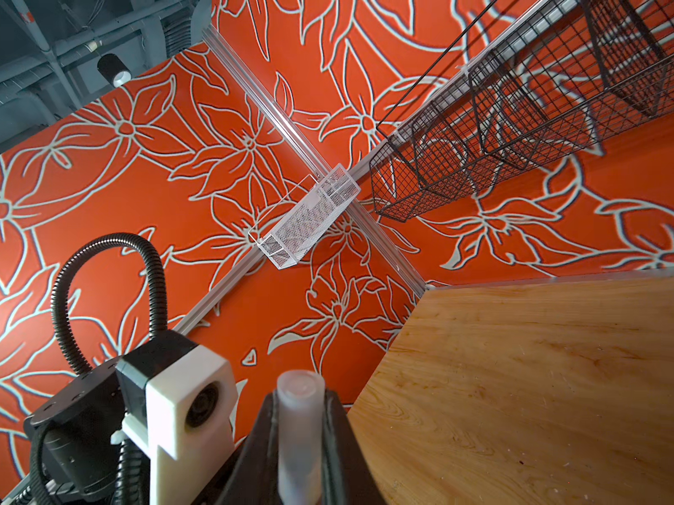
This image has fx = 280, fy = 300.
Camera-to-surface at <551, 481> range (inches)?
About 15.0 inches
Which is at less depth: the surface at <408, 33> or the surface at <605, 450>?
The surface at <605, 450>
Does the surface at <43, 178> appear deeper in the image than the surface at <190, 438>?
Yes
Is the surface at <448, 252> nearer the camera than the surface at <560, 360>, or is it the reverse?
The surface at <560, 360>
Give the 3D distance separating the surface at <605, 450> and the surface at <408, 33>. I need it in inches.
About 23.2 inches
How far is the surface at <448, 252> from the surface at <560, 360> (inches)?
About 13.2 inches
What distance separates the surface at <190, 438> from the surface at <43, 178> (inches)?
About 29.4 inches
